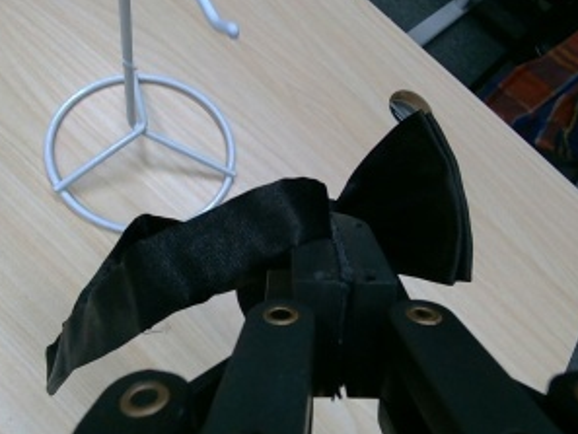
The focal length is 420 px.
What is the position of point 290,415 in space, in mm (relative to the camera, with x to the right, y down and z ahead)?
(0, 24, 51)

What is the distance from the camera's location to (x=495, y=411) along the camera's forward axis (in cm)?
5.1

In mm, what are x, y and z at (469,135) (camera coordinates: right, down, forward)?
(185, -84, 433)

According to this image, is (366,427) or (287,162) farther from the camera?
(287,162)

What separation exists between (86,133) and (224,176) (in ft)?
0.35

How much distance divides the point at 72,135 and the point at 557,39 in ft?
3.32

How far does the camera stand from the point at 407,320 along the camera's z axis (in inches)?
2.78

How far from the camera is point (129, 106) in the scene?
28.3cm

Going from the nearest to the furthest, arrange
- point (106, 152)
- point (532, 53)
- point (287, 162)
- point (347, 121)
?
point (106, 152), point (287, 162), point (347, 121), point (532, 53)

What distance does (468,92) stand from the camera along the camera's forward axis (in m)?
0.46

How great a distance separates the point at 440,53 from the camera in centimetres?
140.5

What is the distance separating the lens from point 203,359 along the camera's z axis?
0.28m

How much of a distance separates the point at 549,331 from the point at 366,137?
23.6 centimetres

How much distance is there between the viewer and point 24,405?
0.24 metres

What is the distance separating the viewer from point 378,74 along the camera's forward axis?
1.401ft

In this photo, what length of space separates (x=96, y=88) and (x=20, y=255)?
140 mm

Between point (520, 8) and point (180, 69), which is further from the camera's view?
point (520, 8)

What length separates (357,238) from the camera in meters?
0.10

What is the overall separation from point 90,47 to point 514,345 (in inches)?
16.88

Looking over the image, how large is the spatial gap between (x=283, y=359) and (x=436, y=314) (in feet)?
0.09

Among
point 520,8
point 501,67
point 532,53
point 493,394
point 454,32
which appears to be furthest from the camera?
point 520,8

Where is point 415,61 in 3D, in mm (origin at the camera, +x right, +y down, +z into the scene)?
(135, -166, 451)

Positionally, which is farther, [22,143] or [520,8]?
[520,8]
